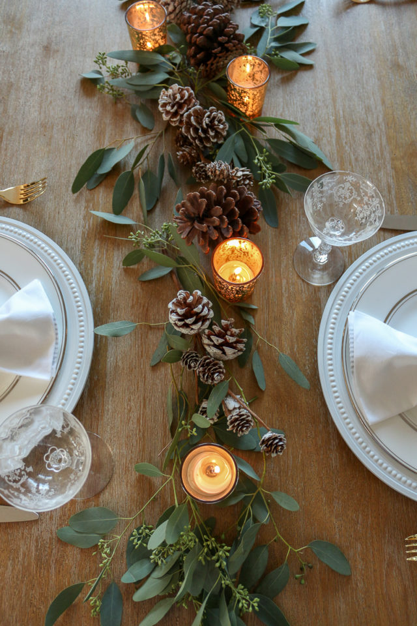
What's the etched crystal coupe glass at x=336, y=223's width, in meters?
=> 0.08
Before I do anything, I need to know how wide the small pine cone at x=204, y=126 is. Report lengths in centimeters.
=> 6
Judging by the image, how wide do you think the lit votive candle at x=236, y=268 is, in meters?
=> 0.06
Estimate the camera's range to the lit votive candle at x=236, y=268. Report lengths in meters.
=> 0.73
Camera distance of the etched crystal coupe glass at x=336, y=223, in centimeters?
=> 75
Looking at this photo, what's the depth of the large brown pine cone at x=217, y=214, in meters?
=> 0.70
